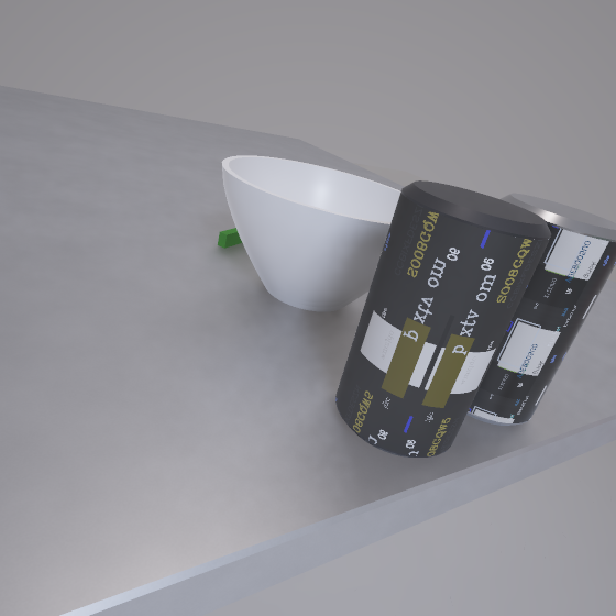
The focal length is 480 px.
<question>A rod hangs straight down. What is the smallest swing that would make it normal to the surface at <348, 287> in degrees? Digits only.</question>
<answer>57</answer>
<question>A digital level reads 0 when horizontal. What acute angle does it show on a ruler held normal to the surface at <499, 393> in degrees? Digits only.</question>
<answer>0</answer>
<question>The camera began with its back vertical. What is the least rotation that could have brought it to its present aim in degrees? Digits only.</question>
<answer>25</answer>
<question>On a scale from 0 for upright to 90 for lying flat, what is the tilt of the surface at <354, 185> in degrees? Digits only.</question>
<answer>13</answer>
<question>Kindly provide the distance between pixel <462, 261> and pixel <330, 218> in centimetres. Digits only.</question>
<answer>11</answer>
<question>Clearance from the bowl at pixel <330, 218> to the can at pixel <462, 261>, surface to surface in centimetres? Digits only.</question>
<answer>4</answer>
